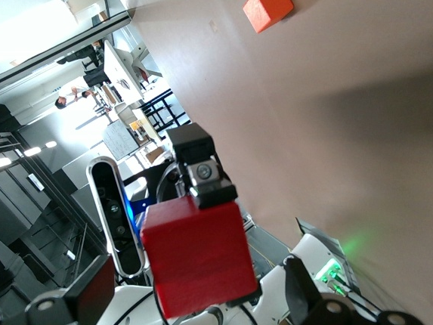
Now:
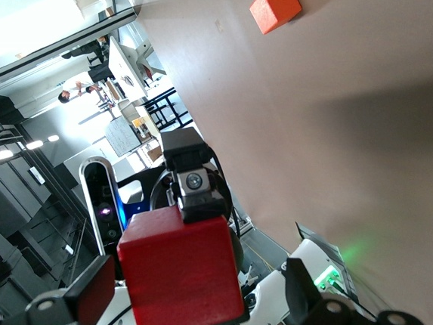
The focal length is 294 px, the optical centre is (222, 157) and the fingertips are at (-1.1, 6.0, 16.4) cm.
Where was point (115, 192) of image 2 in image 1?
[122, 190]
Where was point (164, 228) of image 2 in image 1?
[181, 214]
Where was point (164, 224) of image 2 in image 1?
[180, 211]
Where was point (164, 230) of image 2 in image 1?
[181, 215]
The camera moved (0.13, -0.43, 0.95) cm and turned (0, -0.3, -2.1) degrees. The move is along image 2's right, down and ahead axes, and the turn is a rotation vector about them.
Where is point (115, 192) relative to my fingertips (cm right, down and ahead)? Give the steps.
In image 1: (122, 190)
Lens distortion: small
Corrected for the turn = (122, 190) rotated by (0, 0.3, 2.1) degrees = (123, 186)
Disparity in x = 123 - 115 = 8 px, too small to triangulate
Depth by eye: about 23.3 cm
Right of the camera = (x - centre x) * depth / focal length = (115 - 222) * 23.3 / 294 = -8.5 cm
Down from the camera = (y - centre y) * depth / focal length = (192 - 157) * 23.3 / 294 = 2.8 cm
From the fingertips = (right, down, depth) - fingertips = (-8.5, 2.8, 23.3) - (-1.1, 6.0, 16.4) = (-7.4, -3.2, 6.9) cm
Would closing now pinch that exact spot? no
